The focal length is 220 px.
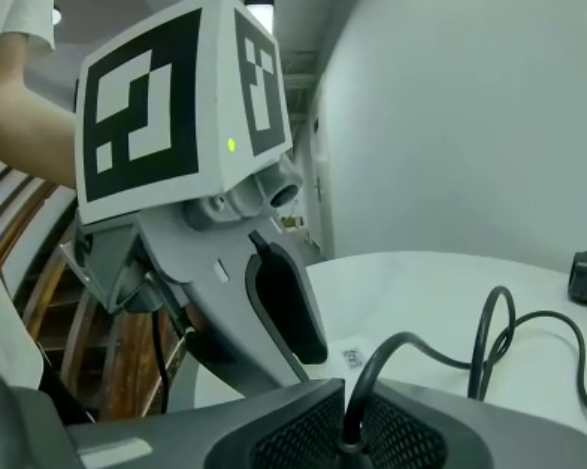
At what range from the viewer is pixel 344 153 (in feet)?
5.721

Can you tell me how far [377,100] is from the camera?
104.3 cm

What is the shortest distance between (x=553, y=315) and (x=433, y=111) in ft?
2.398

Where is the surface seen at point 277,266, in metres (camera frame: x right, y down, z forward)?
(-0.012, 0.022, 0.158)

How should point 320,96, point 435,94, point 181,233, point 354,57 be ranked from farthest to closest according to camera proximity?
point 320,96 → point 354,57 → point 435,94 → point 181,233

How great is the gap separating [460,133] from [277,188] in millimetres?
659

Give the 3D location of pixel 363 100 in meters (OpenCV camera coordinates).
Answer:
(0.377, -0.810, 1.222)

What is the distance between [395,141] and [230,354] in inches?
41.17

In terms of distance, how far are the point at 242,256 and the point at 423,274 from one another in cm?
33.5

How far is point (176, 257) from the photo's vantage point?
0.334ft

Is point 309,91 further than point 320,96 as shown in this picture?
Yes

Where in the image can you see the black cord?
[501,324]

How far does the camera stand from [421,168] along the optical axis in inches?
28.65

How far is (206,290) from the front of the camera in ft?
0.359

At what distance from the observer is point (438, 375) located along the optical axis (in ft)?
0.432

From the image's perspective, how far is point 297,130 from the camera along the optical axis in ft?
14.171

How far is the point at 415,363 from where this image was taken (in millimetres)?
152

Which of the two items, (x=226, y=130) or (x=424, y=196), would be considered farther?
(x=424, y=196)
